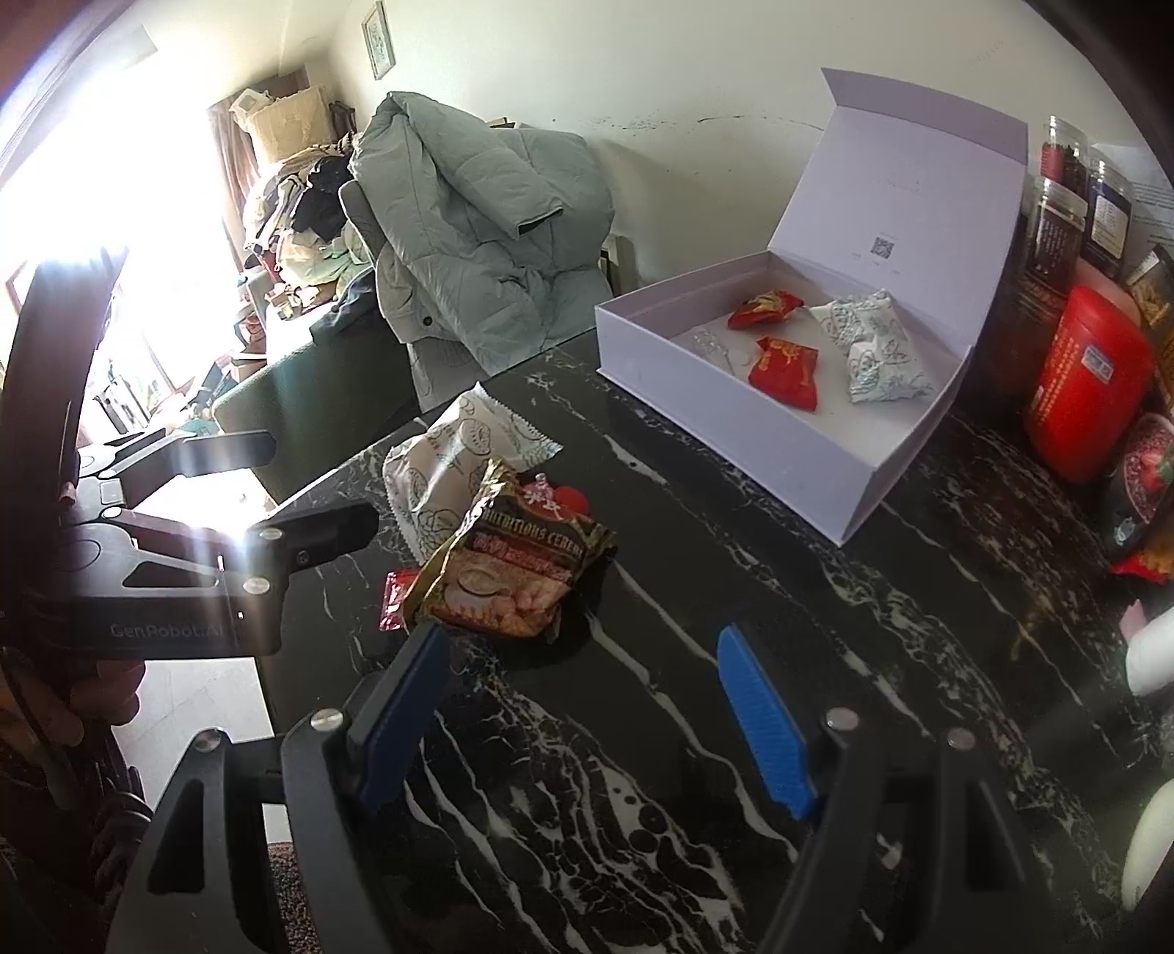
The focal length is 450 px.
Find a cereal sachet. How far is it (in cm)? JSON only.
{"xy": [514, 573], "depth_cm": 19.9}
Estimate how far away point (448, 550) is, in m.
0.206
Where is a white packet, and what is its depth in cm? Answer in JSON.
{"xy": [456, 456], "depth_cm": 24.4}
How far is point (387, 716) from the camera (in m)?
0.077
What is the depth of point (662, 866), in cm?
13.8
